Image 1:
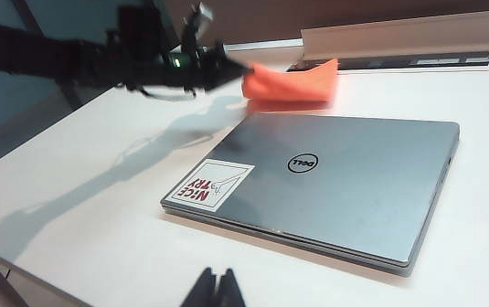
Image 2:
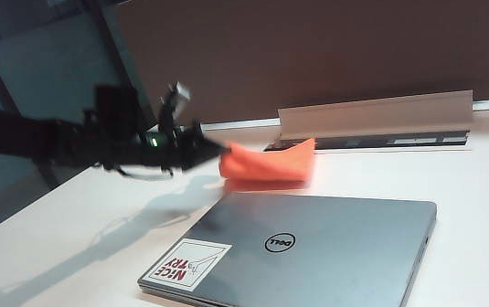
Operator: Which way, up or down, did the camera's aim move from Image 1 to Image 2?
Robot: Up
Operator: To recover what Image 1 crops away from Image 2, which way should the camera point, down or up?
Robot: Up
